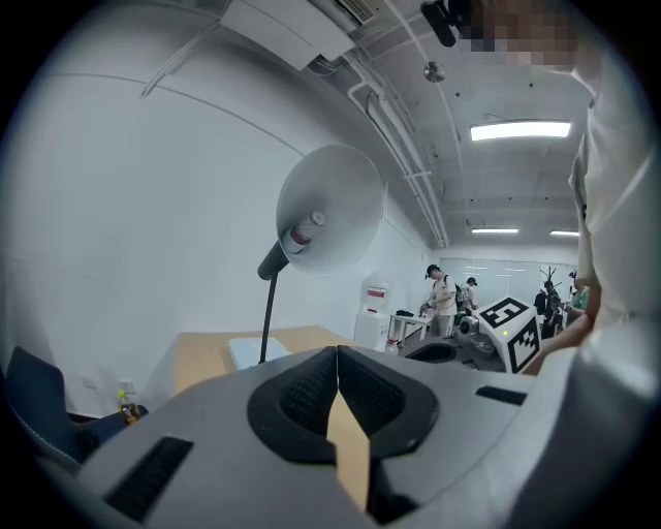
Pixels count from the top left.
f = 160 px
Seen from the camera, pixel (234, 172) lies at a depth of 78.2 cm.
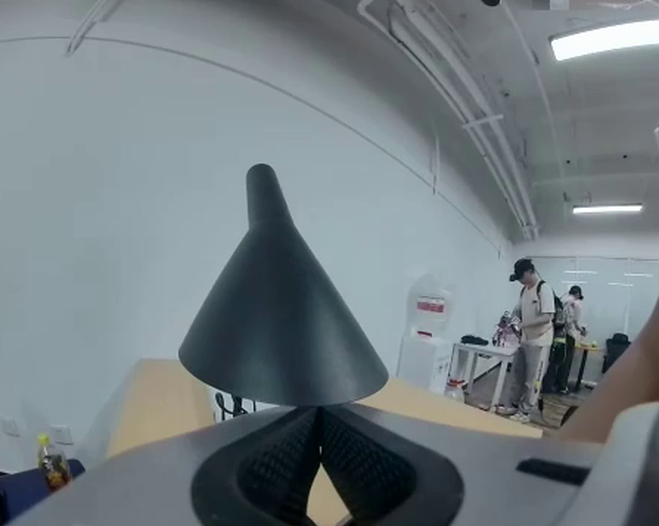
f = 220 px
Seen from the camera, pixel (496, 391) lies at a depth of 161.2 cm.
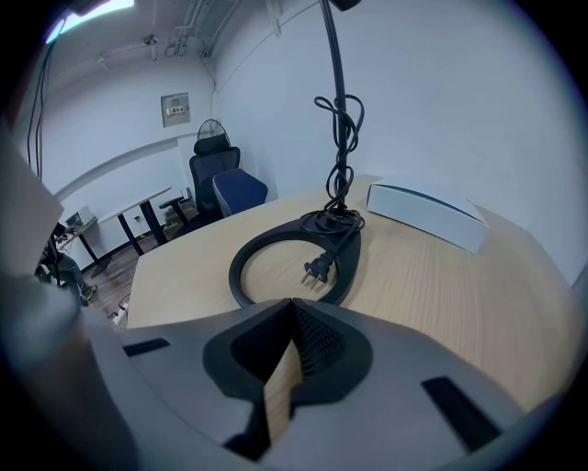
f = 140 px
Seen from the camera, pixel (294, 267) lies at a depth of 17.1 cm.
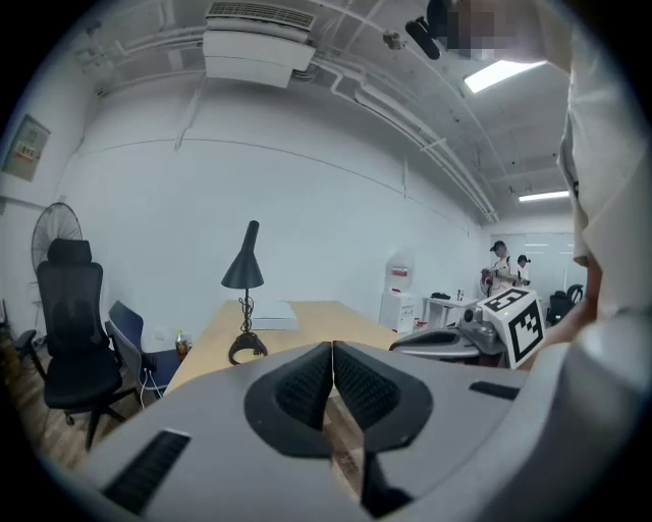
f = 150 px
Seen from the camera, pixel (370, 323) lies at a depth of 93.9 cm.
